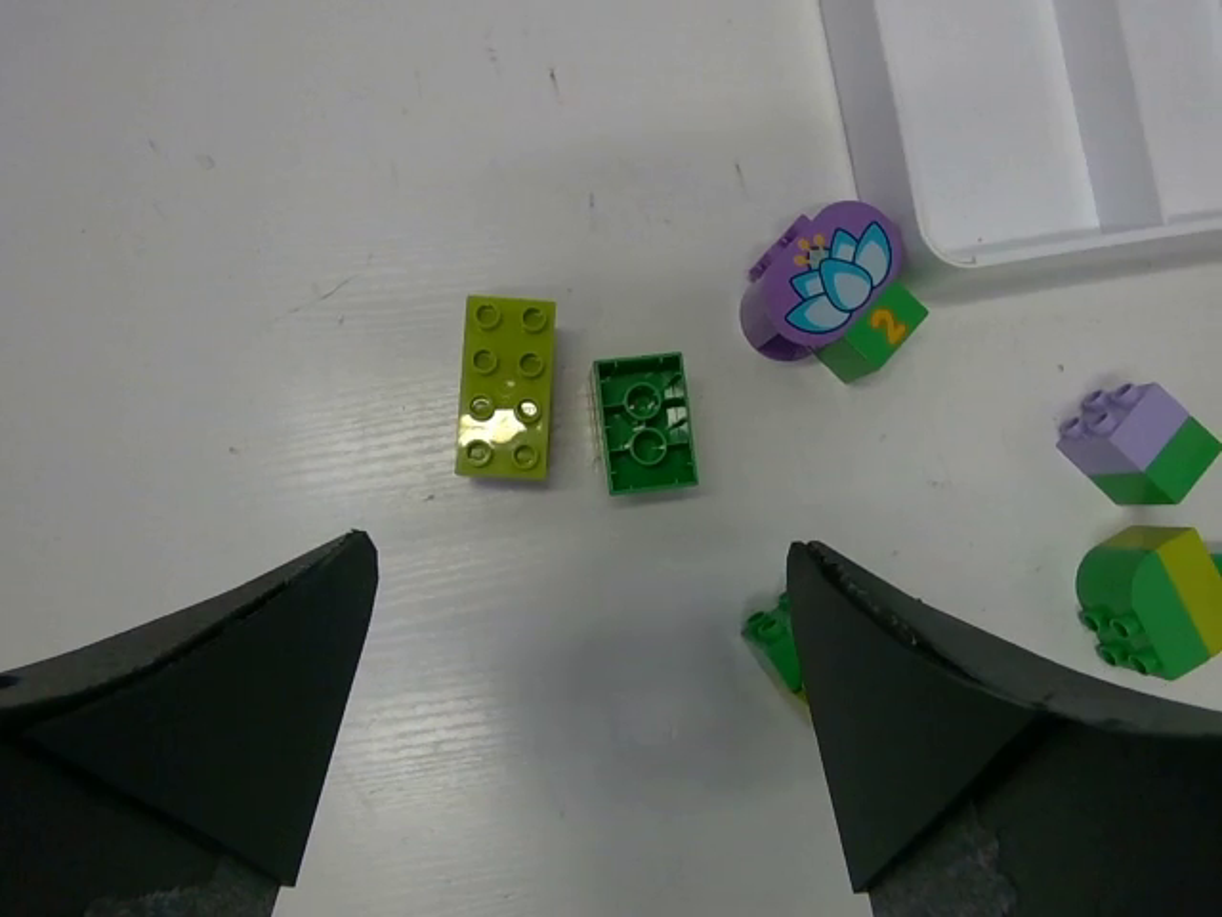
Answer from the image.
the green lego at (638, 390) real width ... 3.2 cm.
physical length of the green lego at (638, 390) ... 4.8 cm.
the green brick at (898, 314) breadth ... 1.9 cm.
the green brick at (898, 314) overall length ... 4.2 cm.
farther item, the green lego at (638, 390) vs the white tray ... The white tray.
